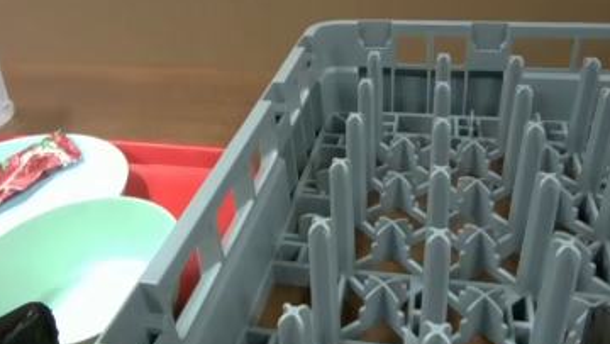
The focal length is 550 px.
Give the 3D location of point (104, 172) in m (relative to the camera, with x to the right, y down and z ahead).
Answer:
(-0.162, -0.001, 0.451)

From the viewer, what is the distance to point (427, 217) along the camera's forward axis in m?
0.348

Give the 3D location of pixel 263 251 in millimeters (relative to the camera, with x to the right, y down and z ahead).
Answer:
(-24, 47, 333)

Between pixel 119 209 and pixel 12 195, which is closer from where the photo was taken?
pixel 119 209

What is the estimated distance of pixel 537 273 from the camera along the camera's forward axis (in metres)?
0.300

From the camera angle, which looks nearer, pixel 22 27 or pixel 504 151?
pixel 504 151

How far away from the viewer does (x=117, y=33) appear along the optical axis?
669mm

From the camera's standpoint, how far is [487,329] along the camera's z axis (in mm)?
290

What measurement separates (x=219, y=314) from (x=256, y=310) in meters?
0.052

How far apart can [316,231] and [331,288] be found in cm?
3.4

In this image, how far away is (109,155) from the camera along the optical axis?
459 mm

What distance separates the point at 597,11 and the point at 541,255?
35.9 cm

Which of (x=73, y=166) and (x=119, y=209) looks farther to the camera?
(x=73, y=166)

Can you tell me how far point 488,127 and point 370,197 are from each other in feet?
0.417

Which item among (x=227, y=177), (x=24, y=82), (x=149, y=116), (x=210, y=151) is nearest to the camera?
(x=227, y=177)

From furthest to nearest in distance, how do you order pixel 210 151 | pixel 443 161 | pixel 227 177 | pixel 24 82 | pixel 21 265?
pixel 24 82 > pixel 210 151 > pixel 443 161 > pixel 21 265 > pixel 227 177

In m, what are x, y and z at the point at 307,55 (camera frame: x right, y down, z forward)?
(0.002, -0.093, 0.431)

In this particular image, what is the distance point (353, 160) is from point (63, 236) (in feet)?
0.613

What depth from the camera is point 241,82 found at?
0.618 meters

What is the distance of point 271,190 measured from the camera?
347 millimetres

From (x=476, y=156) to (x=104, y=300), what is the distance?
271 mm

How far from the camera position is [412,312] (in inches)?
12.05

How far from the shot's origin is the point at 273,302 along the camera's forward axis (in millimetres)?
334
